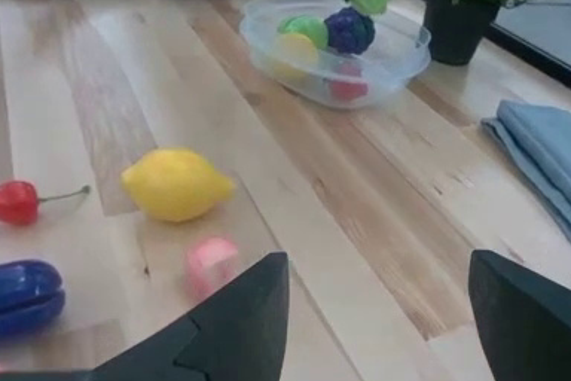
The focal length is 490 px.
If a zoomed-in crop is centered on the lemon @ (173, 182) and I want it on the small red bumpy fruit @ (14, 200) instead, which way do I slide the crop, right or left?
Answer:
left
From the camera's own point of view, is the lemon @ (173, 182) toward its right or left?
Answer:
left
